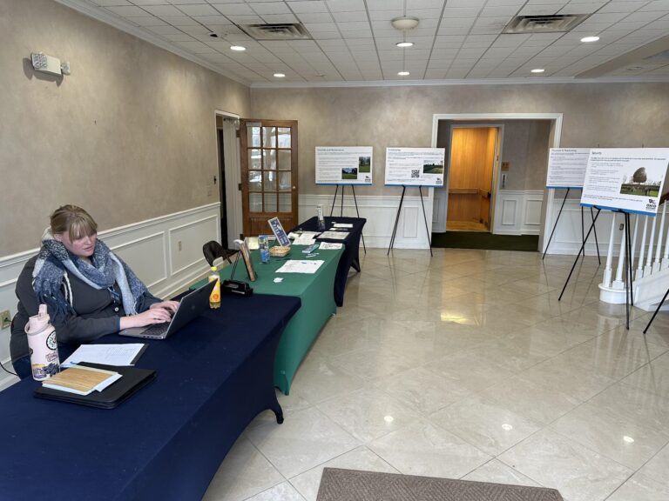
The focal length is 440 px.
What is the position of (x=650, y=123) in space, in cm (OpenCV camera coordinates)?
(478, -193, 663)

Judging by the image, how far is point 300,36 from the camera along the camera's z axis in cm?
444

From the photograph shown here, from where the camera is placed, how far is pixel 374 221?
7672 millimetres

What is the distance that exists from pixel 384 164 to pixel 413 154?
0.62 metres

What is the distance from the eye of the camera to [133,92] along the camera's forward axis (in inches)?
166

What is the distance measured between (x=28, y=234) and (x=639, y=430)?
414cm

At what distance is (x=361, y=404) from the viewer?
9.23 feet

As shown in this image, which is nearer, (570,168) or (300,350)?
(300,350)

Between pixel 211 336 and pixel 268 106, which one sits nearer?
pixel 211 336

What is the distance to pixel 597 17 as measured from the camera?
12.4 feet

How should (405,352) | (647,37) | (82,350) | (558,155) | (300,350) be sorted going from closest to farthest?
(82,350) < (300,350) < (405,352) < (647,37) < (558,155)

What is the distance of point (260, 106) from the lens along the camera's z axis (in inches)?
293

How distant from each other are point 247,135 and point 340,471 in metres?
5.69

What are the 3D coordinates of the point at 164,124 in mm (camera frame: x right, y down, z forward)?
(-1855, -1371, 4773)

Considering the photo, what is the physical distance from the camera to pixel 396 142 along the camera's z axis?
24.0ft

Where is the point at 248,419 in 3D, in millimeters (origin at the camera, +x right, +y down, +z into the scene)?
(-403, 796, 2059)

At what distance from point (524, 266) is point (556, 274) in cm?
52

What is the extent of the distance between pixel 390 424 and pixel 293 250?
1.82 metres

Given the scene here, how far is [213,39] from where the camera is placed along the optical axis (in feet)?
14.9

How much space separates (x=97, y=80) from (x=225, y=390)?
3287 mm

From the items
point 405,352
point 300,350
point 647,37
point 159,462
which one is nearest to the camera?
point 159,462

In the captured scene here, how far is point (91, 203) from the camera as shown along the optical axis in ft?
12.1

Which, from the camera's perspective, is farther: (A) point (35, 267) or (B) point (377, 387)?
(B) point (377, 387)
